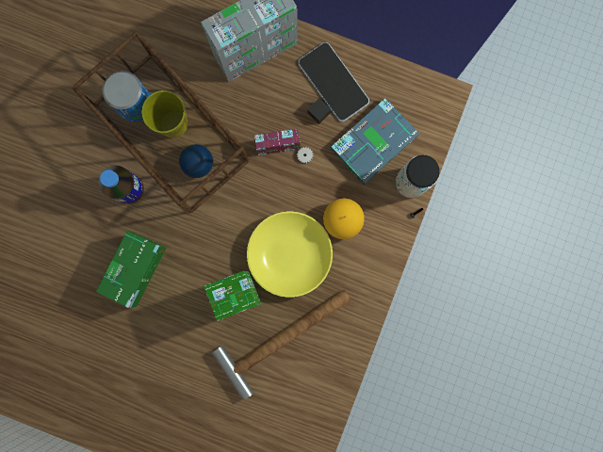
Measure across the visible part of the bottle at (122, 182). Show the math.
Physical size ~ 5.9 cm
Endpoints: (114, 199), (128, 170)
Apparent size = sqrt((128 - 114)**2 + (199 - 170)**2) = 32 px
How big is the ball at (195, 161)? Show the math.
Physical size ~ 6.4 cm
Endpoints: (195, 144), (195, 177)
Apparent size = 177 - 144 = 33 px
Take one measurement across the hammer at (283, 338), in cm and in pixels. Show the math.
Physical size ~ 28.0 cm
Endpoints: (227, 376), (347, 296)
Apparent size = sqrt((347 - 227)**2 + (376 - 296)**2) = 144 px
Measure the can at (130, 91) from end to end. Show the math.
Physical size ~ 7.0 cm
Endpoints: (114, 109), (140, 82)
Apparent size = sqrt((140 - 114)**2 + (109 - 82)**2) = 37 px
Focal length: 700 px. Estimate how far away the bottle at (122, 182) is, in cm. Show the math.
Distance = focal length * physical size / apparent size = 700 * 5.9 / 32 = 129.1 cm
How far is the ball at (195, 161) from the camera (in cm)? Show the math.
Distance = focal length * physical size / apparent size = 700 * 6.4 / 33 = 135.8 cm
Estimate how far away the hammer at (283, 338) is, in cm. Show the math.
Distance = focal length * physical size / apparent size = 700 * 28.0 / 144 = 136.1 cm
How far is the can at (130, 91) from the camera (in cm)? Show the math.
Distance = focal length * physical size / apparent size = 700 * 7.0 / 37 = 132.4 cm
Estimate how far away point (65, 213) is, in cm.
140.4
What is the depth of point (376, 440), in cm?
203.8
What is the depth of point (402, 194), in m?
1.39
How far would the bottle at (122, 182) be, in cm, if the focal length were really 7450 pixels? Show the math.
Distance = focal length * physical size / apparent size = 7450 * 5.9 / 32 = 1373.6 cm
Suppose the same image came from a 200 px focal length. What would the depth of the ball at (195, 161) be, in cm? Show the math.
Distance = focal length * physical size / apparent size = 200 * 6.4 / 33 = 38.8 cm
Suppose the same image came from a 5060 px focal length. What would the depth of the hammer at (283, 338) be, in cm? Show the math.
Distance = focal length * physical size / apparent size = 5060 * 28.0 / 144 = 983.9 cm
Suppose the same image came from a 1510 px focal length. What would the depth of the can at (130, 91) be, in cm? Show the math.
Distance = focal length * physical size / apparent size = 1510 * 7.0 / 37 = 285.7 cm
